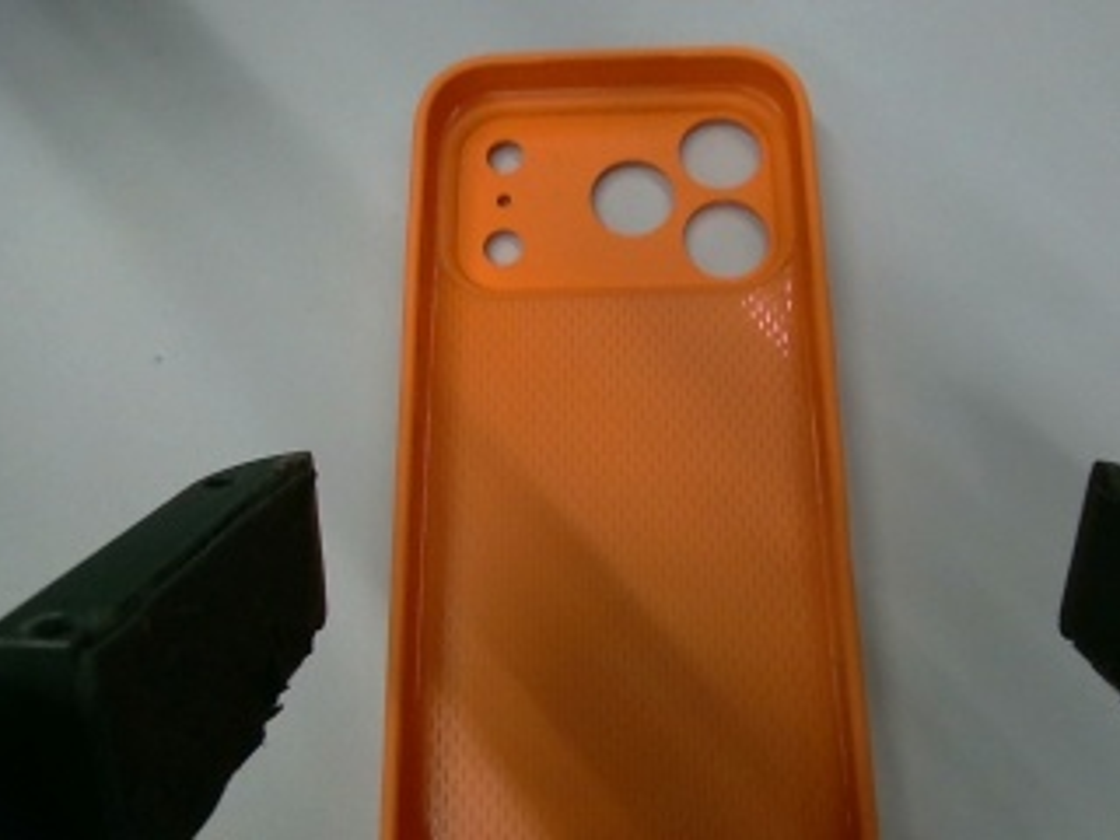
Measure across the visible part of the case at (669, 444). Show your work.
Physical size ≈ 7.7 cm
Opposite edges: (400, 444), (841, 444)
Size in pixels = 841 − 400 = 441 px
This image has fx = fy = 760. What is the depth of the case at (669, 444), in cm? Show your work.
Distance = focal length × physical size / size in pixels = 760 × 7.7 / 441 = 13.3 cm
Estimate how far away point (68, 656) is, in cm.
5.3
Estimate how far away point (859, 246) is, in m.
0.146
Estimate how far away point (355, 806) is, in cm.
12.5
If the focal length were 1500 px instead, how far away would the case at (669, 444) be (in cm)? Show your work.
Distance = focal length × physical size / size in pixels = 1500 × 7.7 / 441 = 26.2 cm
